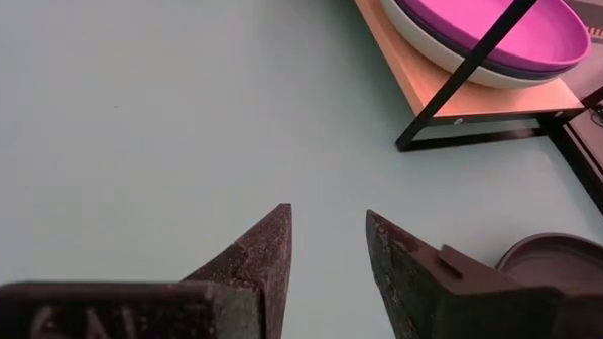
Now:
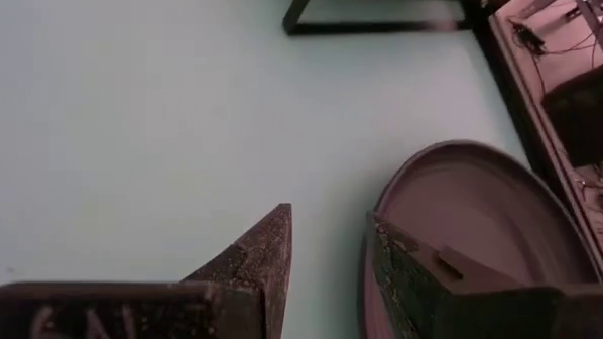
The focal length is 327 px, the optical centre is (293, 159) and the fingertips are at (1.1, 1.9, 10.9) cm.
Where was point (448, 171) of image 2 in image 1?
[548, 259]
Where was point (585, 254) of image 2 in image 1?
out of view
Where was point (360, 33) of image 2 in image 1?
[454, 146]
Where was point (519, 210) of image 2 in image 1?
out of view
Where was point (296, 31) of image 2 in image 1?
[408, 149]
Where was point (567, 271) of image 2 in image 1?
out of view
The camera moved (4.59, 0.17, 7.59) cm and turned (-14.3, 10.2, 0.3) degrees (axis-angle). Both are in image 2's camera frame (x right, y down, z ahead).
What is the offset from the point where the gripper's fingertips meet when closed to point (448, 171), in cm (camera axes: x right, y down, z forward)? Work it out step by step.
In image 1: (548, 259)
Lens distortion: small, but there's too little parallax to triangulate reliably
Estimated depth ~ 21.3 cm
Right of the camera = (x - centre x) * depth / focal length = (448 - 293) * 21.3 / 327 = 10.1 cm
Down from the camera = (y - centre y) * depth / focal length = (171 - 159) * 21.3 / 327 = 0.8 cm
Offset = (right, down, depth) - fingertips = (10.1, 0.8, 21.3) - (1.1, 1.9, 10.9) = (9.0, -1.1, 10.4) cm
Between the fingers? no
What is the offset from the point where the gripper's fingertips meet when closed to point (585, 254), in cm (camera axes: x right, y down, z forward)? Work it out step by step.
In image 1: out of view, so can't triangulate
Estimated depth ~ 22.2 cm
Right of the camera ~ 20.0 cm
Down from the camera ~ 6.5 cm
Offset = (right, down, depth) - fingertips = (20.0, 6.5, 22.2) - (1.1, 1.9, 10.9) = (18.9, 4.6, 11.3) cm
Between the fingers? no
